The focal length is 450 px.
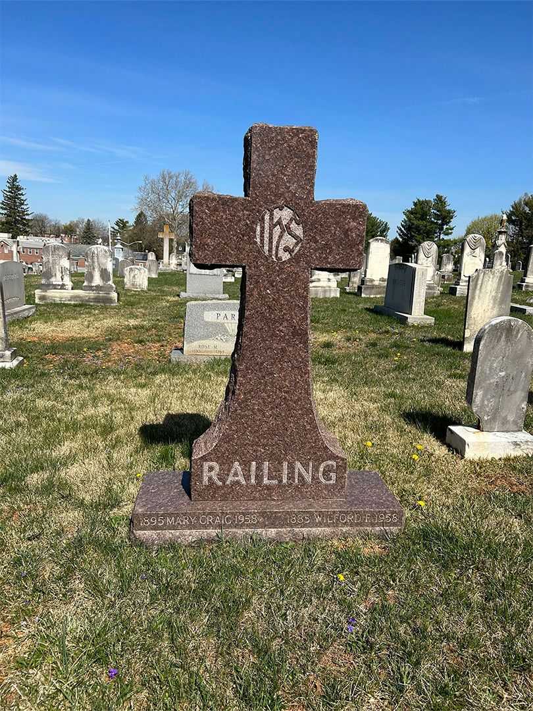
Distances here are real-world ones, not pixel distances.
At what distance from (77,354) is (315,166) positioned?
21.4 ft

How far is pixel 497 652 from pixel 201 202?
288 centimetres

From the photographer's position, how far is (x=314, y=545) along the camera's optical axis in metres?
2.89

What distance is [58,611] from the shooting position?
7.66 feet

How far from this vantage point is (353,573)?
2660 millimetres

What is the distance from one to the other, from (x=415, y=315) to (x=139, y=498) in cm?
997

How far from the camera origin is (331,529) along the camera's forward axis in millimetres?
2988

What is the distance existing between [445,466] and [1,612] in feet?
11.4

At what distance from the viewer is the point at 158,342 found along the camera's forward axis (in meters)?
9.40

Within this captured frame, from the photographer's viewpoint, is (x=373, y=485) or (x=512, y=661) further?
(x=373, y=485)

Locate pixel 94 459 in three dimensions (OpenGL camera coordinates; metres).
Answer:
(-1.53, -0.92, -3.98)

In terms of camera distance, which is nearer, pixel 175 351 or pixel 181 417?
pixel 181 417

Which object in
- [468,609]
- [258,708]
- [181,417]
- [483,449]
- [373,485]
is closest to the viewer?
[258,708]

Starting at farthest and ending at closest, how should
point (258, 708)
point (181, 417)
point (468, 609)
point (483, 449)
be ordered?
1. point (181, 417)
2. point (483, 449)
3. point (468, 609)
4. point (258, 708)

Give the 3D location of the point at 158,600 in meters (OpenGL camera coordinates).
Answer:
(-0.58, -1.31, -2.40)

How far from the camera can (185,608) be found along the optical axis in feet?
7.69

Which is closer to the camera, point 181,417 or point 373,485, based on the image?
point 373,485

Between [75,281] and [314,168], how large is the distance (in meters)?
22.6

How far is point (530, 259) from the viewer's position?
19062mm

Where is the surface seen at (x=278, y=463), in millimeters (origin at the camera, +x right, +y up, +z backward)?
(82, -725, -3014)

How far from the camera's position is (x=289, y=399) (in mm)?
2975

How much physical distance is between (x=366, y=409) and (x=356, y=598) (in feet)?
10.1

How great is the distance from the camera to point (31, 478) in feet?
11.9
